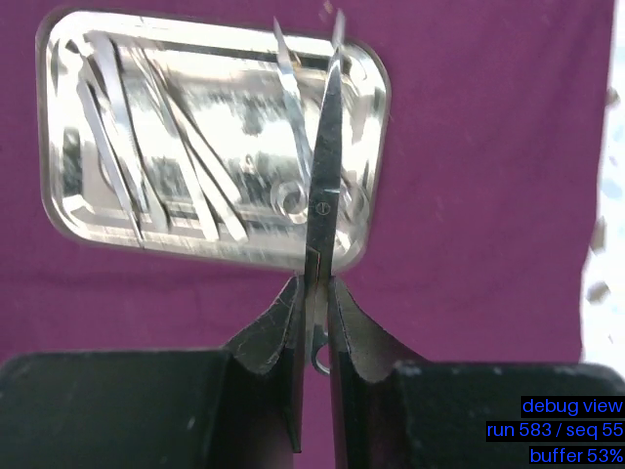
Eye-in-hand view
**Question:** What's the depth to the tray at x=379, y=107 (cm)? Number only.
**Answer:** 27.1

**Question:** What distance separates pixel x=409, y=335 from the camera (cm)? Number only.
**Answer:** 31.1

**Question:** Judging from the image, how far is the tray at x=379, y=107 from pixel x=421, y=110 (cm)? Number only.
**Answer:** 3.0

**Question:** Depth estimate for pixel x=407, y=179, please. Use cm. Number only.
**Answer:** 28.3

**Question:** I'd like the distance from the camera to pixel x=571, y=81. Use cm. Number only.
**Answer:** 26.4

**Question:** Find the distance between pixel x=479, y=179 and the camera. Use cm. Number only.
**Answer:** 28.1

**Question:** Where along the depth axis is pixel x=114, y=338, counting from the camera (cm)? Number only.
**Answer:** 32.2

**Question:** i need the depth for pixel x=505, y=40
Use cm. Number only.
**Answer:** 26.0

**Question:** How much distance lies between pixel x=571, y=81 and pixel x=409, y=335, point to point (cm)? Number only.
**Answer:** 21.8

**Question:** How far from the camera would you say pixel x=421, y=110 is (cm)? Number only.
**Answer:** 27.2

